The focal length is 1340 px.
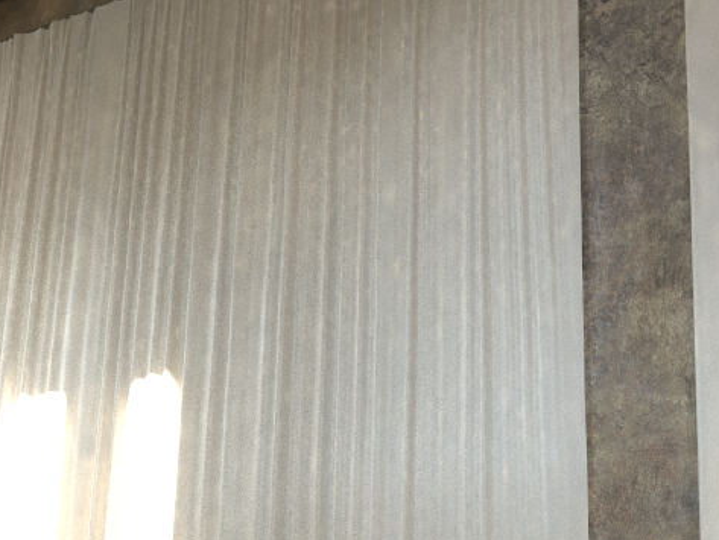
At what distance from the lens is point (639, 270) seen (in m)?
10.4

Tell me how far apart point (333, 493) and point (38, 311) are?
14.5 ft

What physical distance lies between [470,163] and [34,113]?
578 cm

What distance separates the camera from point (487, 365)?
35.2 feet

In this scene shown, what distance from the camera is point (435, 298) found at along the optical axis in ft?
36.9

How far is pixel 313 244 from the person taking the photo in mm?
12194

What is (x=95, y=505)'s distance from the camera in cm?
1276

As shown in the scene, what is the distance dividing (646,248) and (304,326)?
3.23m

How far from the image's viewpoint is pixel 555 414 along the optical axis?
33.6 feet

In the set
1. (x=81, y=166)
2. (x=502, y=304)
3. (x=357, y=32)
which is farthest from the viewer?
(x=81, y=166)

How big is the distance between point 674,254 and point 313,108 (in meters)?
3.98

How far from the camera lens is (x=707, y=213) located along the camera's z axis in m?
9.98

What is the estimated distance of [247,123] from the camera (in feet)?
43.0

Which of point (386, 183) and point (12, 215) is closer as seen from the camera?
point (386, 183)

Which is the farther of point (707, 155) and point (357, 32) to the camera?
point (357, 32)

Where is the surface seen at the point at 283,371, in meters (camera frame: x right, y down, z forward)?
(-0.66, 0.91, 11.91)

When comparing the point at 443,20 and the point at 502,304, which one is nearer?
the point at 502,304

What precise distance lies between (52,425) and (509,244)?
5253 millimetres

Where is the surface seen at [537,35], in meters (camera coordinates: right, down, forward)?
(1.52, -1.99, 11.42)

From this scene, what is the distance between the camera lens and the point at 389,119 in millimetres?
12079

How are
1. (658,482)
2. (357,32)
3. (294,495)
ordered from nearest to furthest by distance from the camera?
(658,482)
(294,495)
(357,32)

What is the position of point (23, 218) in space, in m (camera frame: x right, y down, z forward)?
(-3.51, -0.53, 14.59)

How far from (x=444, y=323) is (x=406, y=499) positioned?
4.90ft
